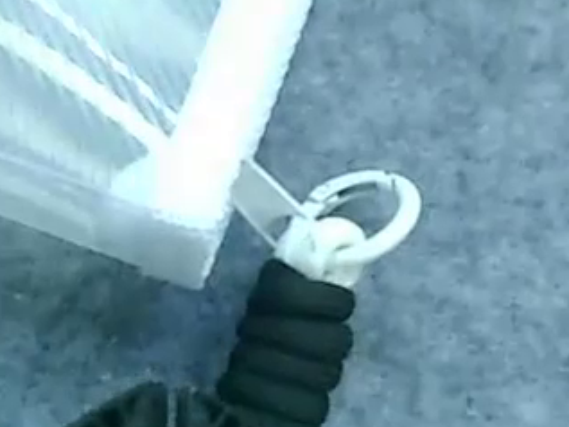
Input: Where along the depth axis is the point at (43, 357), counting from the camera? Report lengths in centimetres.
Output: Around 13.0 cm.
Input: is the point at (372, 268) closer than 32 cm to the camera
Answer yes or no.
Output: yes
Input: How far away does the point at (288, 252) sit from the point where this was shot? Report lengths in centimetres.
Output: Approximately 13.1 cm.
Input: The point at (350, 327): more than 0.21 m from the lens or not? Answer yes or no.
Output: no
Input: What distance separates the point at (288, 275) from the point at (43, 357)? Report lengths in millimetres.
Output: ~42 mm
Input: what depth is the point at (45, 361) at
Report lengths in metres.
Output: Roughly 0.130 m.
